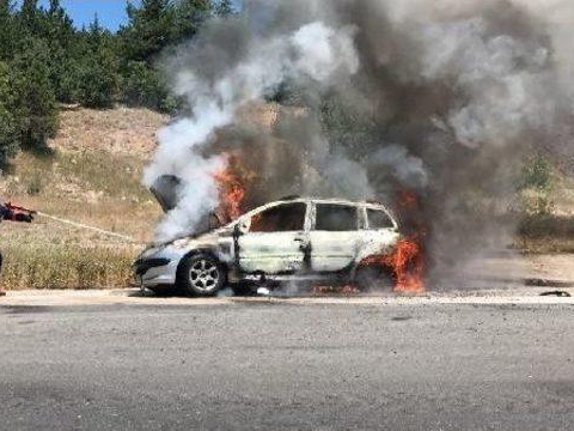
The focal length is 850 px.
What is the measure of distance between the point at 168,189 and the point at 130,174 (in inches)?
1365

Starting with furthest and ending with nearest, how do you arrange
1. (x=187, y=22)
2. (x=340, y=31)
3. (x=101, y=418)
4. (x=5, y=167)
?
(x=5, y=167), (x=187, y=22), (x=340, y=31), (x=101, y=418)

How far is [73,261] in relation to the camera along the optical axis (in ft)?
49.5

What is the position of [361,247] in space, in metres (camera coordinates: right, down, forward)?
(1.19, 0.50, 13.51)

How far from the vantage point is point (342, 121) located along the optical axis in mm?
17132

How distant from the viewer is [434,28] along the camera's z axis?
16061 millimetres

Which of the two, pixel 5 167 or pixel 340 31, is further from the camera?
pixel 5 167

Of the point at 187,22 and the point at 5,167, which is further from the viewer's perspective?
the point at 5,167

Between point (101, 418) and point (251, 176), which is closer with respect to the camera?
point (101, 418)

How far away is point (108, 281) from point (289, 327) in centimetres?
621

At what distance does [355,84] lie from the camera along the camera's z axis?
16591 mm

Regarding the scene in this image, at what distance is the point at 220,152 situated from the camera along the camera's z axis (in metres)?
14.5

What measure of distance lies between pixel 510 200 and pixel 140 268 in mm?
11864

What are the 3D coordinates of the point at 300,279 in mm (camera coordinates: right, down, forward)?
(214, 997, 13222)

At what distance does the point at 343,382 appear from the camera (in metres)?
6.80

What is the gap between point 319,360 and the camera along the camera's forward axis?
763 cm

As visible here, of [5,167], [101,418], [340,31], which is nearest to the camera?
[101,418]

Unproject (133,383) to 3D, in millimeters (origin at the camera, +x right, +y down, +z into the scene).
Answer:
(-1210, 1323, 6648)

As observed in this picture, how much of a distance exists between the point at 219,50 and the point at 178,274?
475 cm

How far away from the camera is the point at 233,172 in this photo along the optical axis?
14574mm

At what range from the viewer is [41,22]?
67.9 meters

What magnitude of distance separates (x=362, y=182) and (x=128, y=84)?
148ft

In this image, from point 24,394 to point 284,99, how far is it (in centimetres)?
1068
